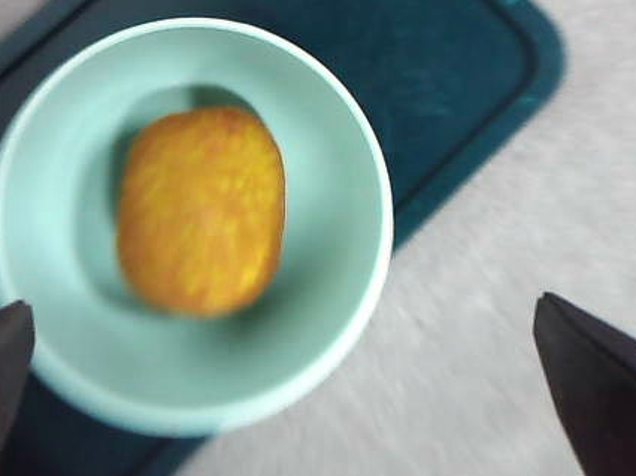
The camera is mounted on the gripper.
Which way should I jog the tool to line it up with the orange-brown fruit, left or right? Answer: left
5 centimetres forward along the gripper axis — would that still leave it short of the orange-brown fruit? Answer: Yep
